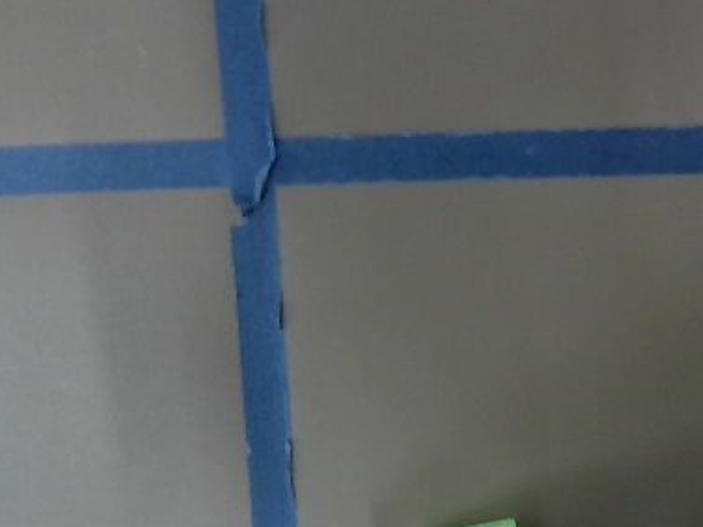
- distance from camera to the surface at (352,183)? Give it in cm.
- 18.1 centimeters
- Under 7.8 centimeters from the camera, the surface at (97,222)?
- No
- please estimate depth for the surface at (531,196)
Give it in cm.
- 17.7 centimeters
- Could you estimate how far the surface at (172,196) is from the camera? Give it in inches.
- 7.3 inches
